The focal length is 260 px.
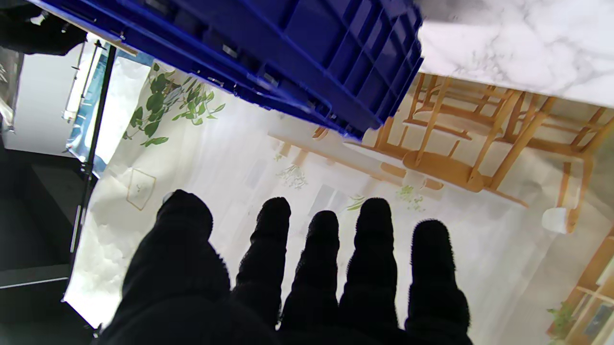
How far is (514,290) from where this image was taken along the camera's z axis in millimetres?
536

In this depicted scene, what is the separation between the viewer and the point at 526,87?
0.33 meters

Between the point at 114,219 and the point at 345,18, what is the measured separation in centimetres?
106.1

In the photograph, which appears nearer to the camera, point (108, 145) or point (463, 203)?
point (463, 203)

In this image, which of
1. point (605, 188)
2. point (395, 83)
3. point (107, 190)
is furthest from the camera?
point (107, 190)

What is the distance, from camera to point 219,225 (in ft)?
2.51

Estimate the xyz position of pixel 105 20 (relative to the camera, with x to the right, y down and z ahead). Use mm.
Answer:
(-172, -143, 227)

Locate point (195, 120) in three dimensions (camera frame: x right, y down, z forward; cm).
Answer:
(-33.0, -19.4, 81.4)

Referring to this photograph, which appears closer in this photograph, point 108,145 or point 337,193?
point 337,193

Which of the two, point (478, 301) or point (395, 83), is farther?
point (478, 301)

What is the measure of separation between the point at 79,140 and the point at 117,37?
130.80 inches

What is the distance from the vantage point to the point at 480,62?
0.32 metres

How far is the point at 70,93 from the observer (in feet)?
11.84

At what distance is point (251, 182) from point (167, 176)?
0.32m

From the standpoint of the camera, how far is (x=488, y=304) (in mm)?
547

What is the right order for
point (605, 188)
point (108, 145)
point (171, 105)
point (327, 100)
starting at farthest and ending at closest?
point (108, 145) → point (171, 105) → point (605, 188) → point (327, 100)

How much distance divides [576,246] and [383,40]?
0.61 m

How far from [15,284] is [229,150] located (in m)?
3.27

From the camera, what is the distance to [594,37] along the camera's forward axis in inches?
8.21

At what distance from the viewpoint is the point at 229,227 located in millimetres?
752

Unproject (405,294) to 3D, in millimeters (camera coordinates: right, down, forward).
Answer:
(233, 249, 585)

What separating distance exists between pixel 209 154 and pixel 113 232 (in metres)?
0.47

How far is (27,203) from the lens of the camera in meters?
3.50
